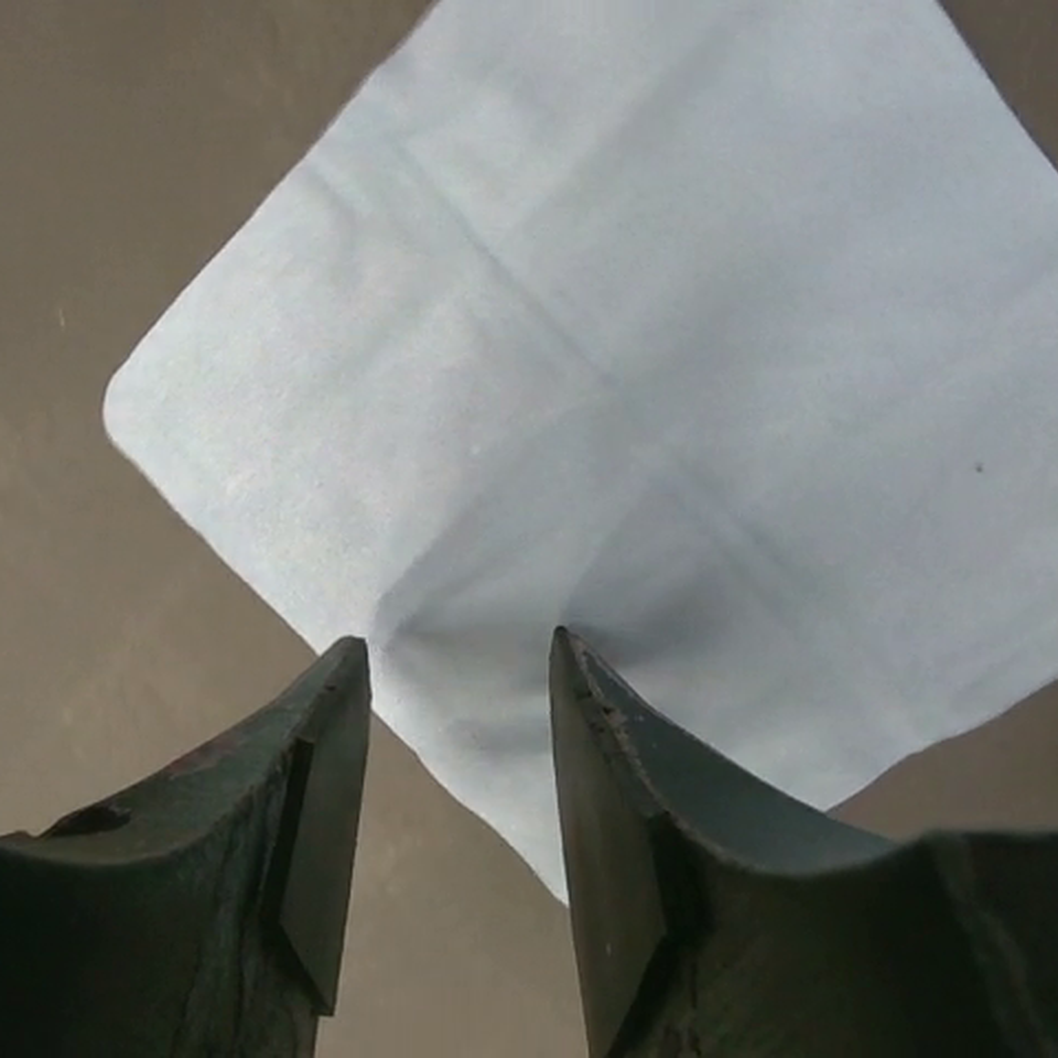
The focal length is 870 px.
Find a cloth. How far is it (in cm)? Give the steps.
Position in the image: (691, 331)
Edges: (377, 71), (995, 712)
Apparent size = √((995 - 377)² + (712 - 71)²) = 890 px
Actual size ≈ 14.0 cm
Distance from the camera = focal length × actual size / apparent size = 870 × 14.0 / 890 = 13.7 cm
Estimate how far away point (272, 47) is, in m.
0.127
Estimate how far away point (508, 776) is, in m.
0.165
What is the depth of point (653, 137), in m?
0.121
